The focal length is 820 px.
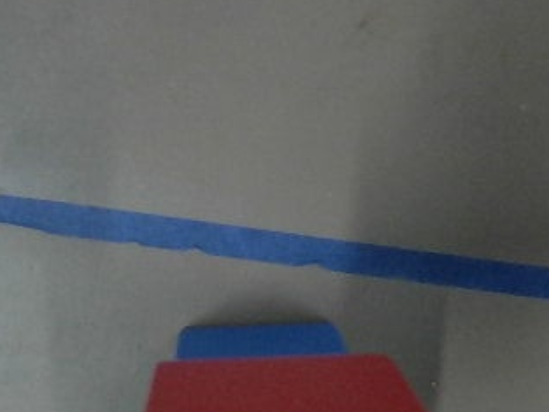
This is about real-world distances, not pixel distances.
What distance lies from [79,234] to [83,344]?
1.38 inches

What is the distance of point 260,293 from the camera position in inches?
9.63

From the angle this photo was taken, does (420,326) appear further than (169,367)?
Yes

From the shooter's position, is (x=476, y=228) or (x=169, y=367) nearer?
(x=169, y=367)

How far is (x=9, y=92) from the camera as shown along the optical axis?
0.23m

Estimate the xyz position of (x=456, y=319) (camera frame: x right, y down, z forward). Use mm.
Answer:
(55, 35, 251)

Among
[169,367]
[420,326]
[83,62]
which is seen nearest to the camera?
[169,367]

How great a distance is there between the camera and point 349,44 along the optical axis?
0.23 m

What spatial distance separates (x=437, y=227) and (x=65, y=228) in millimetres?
109

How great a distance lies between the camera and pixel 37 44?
0.737ft

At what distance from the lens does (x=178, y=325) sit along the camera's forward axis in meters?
0.24

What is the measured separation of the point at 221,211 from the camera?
0.24 metres

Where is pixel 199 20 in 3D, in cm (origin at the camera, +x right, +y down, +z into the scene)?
(-2.1, -5.1, 22.6)

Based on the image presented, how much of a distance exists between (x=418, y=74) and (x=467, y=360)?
0.09 metres

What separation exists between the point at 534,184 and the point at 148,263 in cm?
11.5

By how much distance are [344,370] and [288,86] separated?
0.09m

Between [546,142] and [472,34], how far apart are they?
3.8 cm

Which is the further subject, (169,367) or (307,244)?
(307,244)

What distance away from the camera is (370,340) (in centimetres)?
25.1

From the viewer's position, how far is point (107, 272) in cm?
24.0

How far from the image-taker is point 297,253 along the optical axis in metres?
0.24

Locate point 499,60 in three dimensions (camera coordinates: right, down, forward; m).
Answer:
(0.062, -0.040, 0.234)

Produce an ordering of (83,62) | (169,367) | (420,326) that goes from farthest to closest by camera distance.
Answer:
1. (420,326)
2. (83,62)
3. (169,367)
